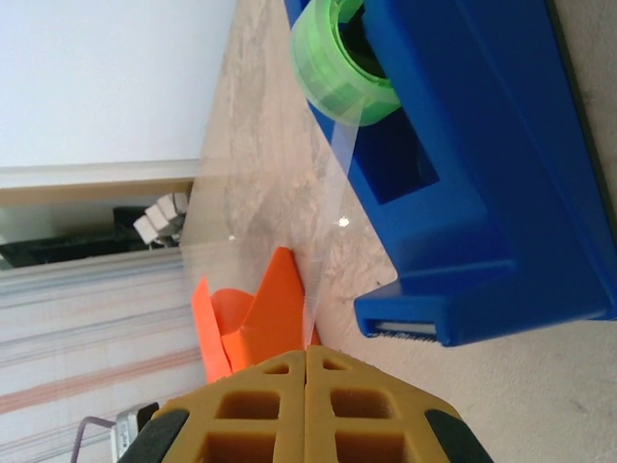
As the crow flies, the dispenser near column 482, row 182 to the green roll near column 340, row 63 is 0.050 m.
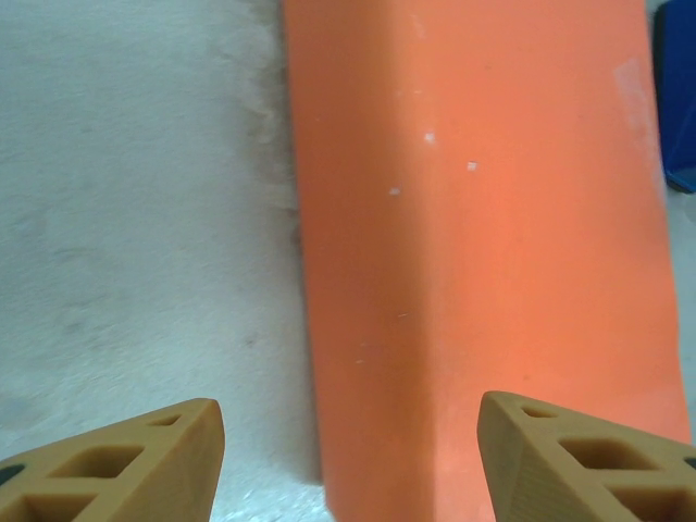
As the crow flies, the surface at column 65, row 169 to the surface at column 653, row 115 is 0.233 m.
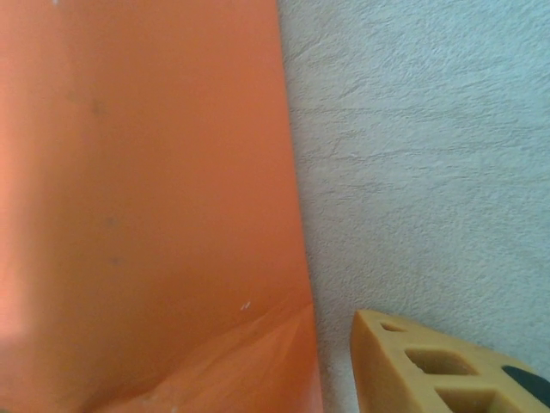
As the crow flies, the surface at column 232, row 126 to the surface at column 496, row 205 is 0.064 m.
